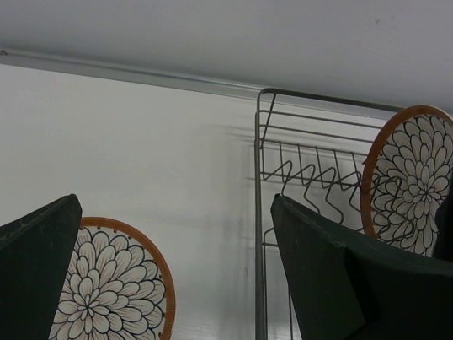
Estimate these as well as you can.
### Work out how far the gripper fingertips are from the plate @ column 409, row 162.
About 41.4 centimetres.

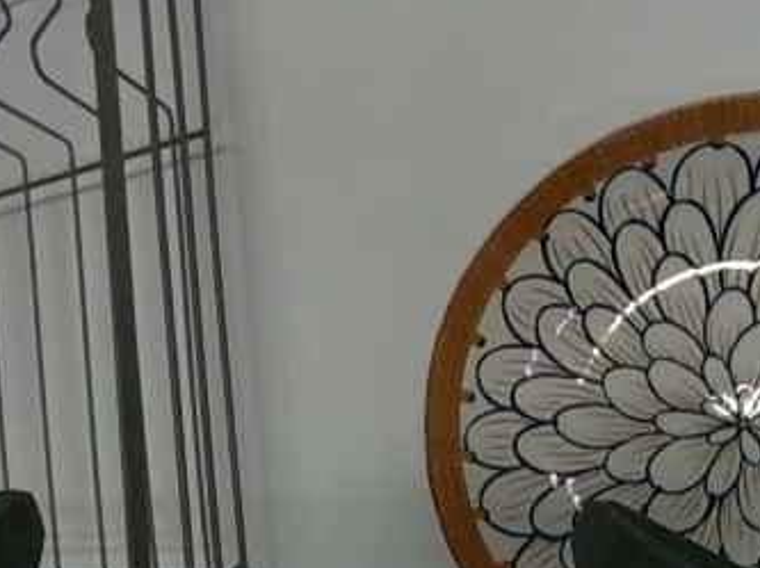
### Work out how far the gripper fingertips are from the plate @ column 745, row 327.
About 21.3 centimetres.

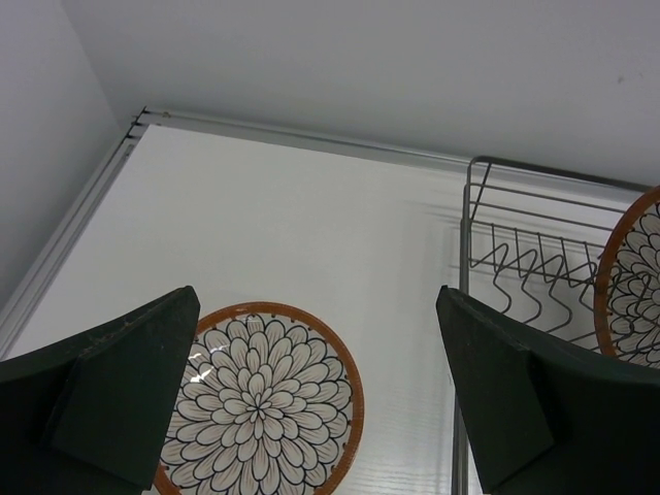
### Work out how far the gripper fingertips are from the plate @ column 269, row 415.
About 28.7 centimetres.

